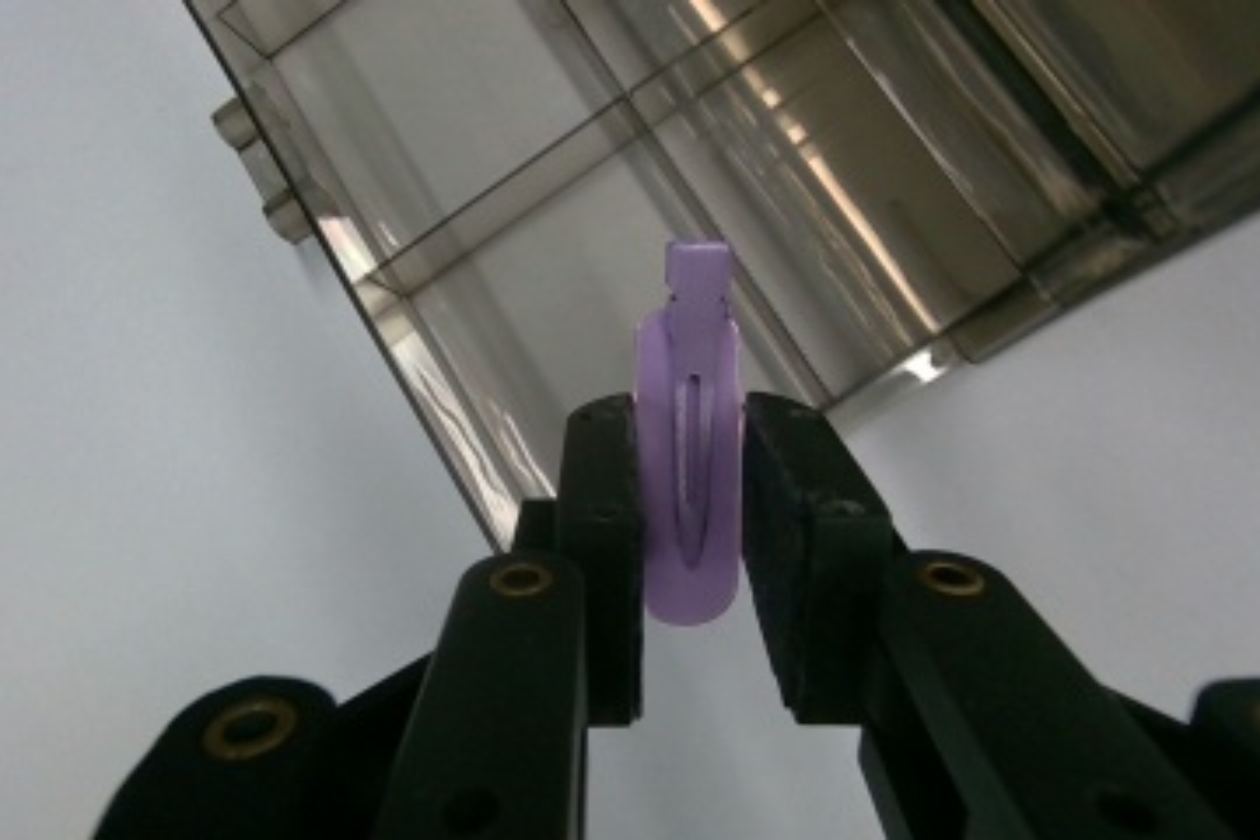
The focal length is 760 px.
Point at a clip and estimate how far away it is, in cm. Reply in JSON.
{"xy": [687, 393], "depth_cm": 9.3}
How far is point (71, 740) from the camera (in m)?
0.17
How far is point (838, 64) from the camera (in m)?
0.16
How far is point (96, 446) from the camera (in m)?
0.18
